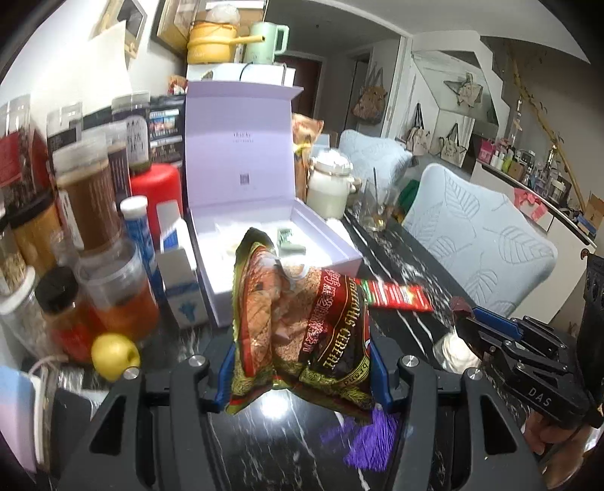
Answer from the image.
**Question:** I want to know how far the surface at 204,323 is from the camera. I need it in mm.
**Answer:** I'd say 270 millimeters.

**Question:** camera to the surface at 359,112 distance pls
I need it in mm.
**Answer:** Depth: 2062 millimeters.

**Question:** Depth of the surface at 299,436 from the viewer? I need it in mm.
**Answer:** Its depth is about 177 millimeters.

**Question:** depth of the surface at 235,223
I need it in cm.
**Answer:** Roughly 44.8 centimeters.

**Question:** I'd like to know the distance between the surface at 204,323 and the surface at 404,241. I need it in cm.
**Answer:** It's about 47.6 centimeters.

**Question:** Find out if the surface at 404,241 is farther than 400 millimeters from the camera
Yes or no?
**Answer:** yes

